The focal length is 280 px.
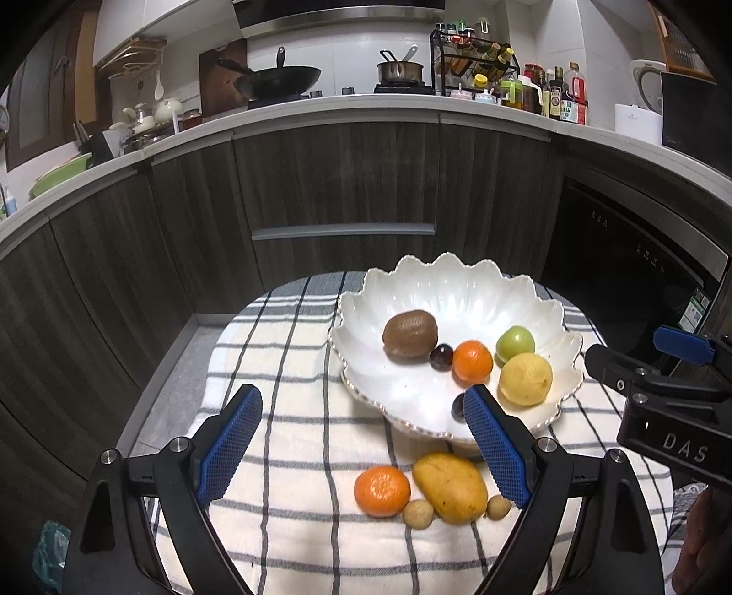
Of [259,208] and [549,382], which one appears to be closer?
[549,382]

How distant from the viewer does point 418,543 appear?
16.7 centimetres

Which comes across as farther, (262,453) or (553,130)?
(553,130)

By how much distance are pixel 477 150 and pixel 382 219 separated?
0.354 m

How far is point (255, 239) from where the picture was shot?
0.850 meters

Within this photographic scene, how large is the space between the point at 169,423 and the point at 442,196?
45.07 inches

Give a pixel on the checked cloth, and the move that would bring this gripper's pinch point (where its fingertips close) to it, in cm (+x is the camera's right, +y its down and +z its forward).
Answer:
(274, 357), offset (-11.2, 2.4, 21.2)

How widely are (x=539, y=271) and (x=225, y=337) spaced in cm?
94.9

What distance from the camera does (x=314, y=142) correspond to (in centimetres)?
66.2

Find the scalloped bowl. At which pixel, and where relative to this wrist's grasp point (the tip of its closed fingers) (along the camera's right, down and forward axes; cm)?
[457,292], offset (13.5, -6.1, 25.4)

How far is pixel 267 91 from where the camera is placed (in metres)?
0.707

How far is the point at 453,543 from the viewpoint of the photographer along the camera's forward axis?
0.162m

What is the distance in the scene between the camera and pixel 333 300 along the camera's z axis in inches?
17.19

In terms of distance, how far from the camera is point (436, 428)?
9.70 inches

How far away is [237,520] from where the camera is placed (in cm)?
17.9

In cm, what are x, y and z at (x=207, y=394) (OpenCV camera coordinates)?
(-18.8, 10.1, 29.4)

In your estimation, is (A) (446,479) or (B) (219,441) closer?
(B) (219,441)

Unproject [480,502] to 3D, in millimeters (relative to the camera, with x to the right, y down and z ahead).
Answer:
(91, 148, 167)

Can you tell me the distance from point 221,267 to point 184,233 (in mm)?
192
